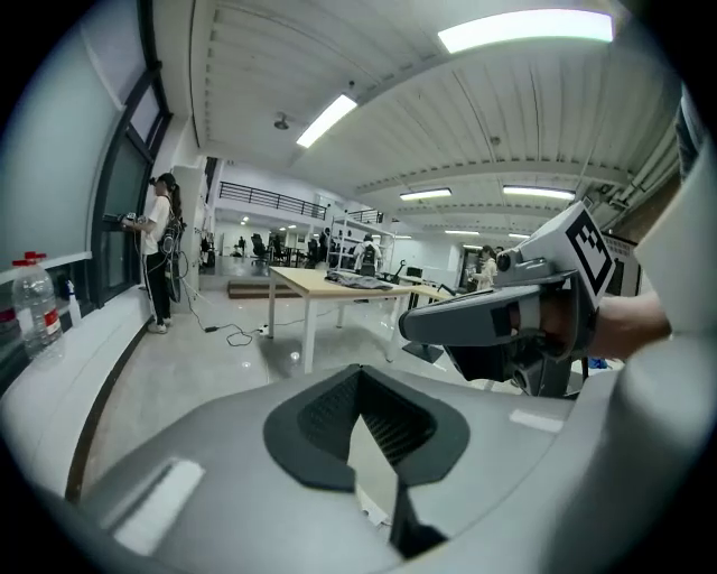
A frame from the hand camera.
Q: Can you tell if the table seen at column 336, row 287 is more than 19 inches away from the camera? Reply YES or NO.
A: YES
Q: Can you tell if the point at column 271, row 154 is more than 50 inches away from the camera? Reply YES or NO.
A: YES
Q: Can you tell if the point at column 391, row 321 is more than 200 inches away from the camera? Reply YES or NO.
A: NO
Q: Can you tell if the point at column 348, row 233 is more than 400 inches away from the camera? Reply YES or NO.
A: NO
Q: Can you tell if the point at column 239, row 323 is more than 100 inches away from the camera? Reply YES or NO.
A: NO
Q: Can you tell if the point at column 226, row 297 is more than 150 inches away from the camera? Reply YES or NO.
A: NO
